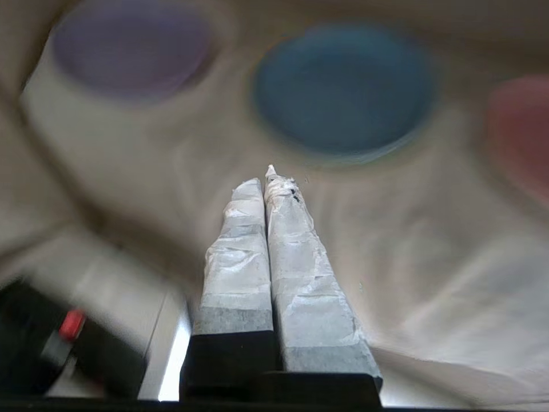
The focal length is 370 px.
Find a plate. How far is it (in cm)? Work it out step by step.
Location: (131, 49)
Endpoints: (51, 51), (213, 51)
Apparent span = 213 − 51 = 162 px
True span ≈ 20.2 cm
Depth = focal length × true span ÷ apparent span = 370 × 20.2 ÷ 162 = 46.1 cm
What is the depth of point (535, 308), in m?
0.33
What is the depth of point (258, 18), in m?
0.50
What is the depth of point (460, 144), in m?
0.36
